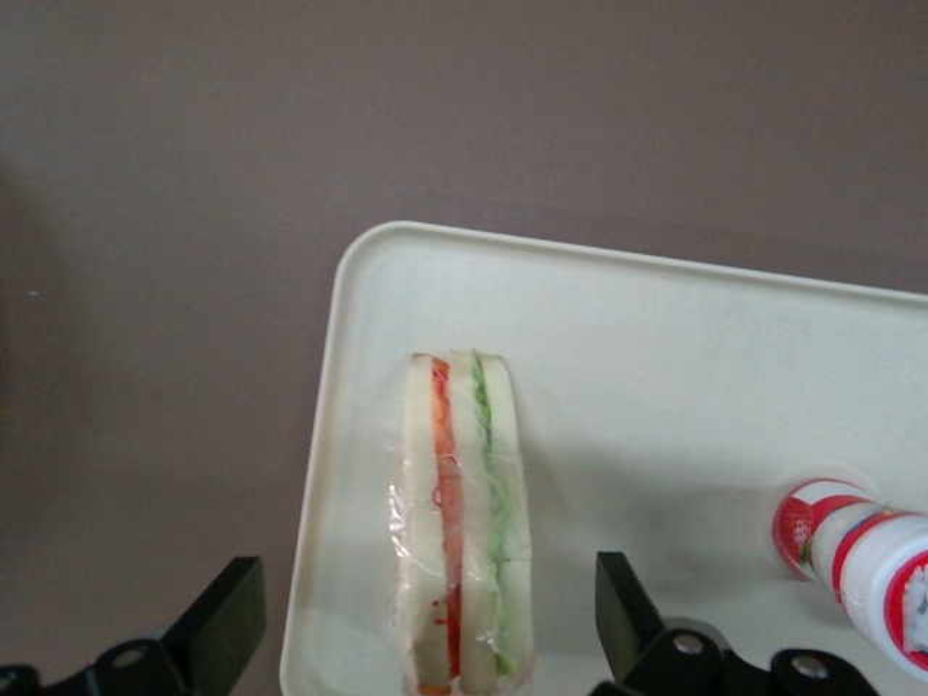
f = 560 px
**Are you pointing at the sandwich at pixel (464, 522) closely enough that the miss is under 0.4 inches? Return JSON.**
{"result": false}

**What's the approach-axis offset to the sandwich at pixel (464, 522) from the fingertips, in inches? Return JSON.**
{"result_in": 1.8}

